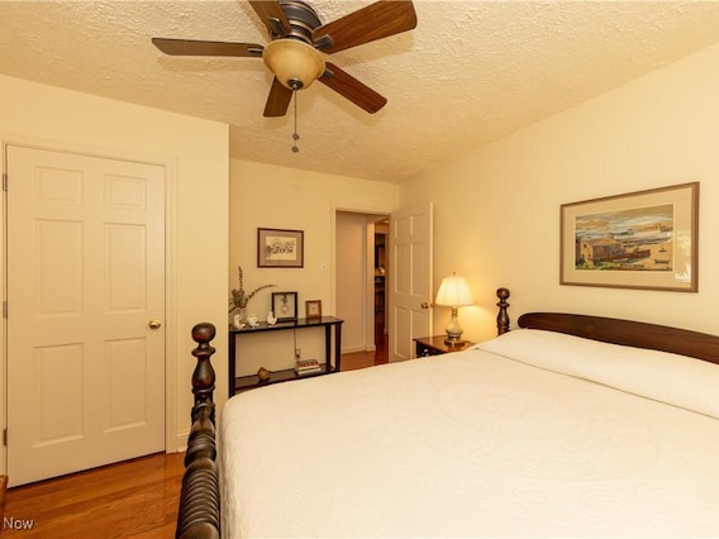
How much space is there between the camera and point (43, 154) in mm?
2081

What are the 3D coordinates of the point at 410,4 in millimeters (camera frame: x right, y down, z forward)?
(164, -839, 1046)

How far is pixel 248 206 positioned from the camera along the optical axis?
3.45 meters

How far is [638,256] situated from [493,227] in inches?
43.9

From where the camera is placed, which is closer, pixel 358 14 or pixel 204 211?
pixel 358 14

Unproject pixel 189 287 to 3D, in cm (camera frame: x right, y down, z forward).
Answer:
(-123, 13, 244)

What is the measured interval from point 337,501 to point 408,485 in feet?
0.63

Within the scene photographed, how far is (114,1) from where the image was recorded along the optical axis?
139 centimetres

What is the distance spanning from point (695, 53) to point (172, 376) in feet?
11.9

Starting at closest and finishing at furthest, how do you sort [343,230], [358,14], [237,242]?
[358,14]
[237,242]
[343,230]

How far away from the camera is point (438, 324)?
11.5ft

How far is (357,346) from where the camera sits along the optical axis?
5.13 m

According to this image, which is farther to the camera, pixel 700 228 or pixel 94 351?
pixel 94 351

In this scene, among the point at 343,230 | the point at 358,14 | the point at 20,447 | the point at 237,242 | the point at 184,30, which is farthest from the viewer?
the point at 343,230

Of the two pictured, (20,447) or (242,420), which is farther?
(20,447)

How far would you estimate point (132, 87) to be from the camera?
206 centimetres

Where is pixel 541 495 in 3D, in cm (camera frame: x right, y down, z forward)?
(46, 57, 82)

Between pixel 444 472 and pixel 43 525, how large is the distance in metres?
2.16

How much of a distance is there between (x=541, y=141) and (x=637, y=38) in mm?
902

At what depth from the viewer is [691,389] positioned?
4.31ft

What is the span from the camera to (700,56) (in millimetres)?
1627

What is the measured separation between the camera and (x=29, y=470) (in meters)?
2.07

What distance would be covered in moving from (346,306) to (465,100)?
347 cm
